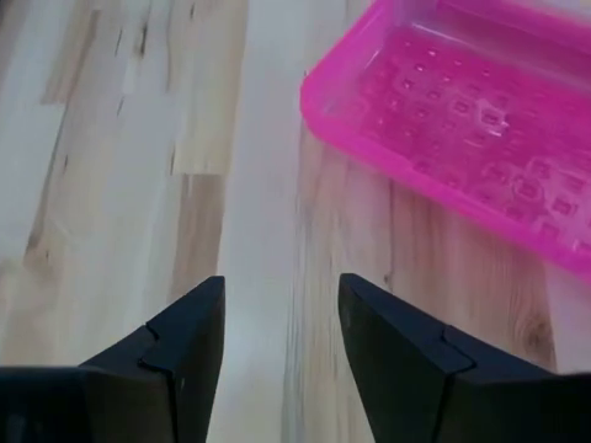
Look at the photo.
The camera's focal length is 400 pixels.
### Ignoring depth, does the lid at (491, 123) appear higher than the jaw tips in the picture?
yes

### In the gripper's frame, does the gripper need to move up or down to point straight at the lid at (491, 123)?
up

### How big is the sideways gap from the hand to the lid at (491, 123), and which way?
right: 0.135 meters

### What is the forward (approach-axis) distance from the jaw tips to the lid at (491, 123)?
0.147 meters

